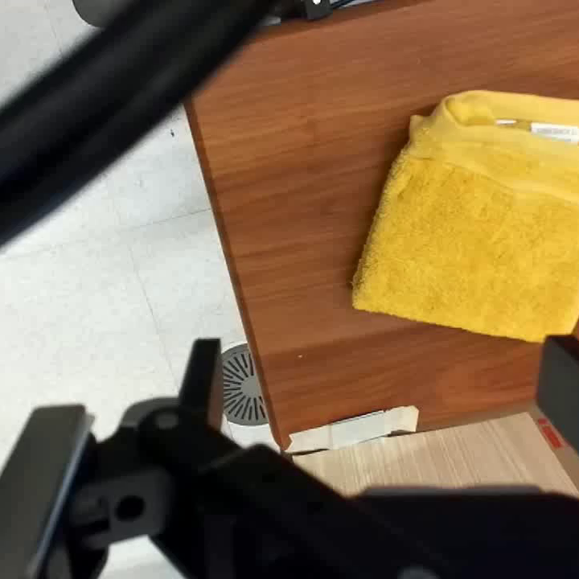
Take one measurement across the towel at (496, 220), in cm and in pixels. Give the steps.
True span ≈ 18.7 cm
Edges: (460, 328), (538, 96)
Apparent span = √((538 − 460)² + (328 − 96)²) = 245 px
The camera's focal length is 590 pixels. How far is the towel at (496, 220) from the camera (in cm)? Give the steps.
Distance from the camera = focal length × true span / apparent span = 590 × 18.7 / 245 = 45.0 cm
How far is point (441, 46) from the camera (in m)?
0.407
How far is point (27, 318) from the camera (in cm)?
126.4
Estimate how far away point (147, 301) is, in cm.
127.7
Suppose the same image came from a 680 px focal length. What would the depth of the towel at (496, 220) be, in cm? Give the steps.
Distance from the camera = focal length × true span / apparent span = 680 × 18.7 / 245 = 51.9 cm
